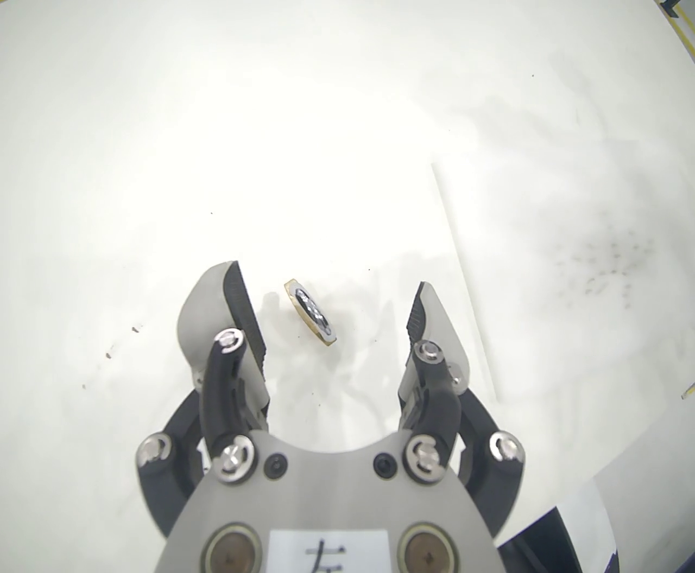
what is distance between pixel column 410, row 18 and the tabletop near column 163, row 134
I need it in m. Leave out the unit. 0.239
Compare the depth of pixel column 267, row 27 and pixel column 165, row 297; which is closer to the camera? pixel column 165, row 297
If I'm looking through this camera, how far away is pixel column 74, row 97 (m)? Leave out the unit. 0.175
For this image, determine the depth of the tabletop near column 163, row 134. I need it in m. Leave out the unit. 0.182
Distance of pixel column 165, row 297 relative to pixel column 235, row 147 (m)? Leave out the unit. 0.119
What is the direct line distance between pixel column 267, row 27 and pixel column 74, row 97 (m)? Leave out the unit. 0.161
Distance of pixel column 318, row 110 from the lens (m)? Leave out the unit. 0.199
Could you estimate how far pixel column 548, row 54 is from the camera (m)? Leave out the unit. 0.237
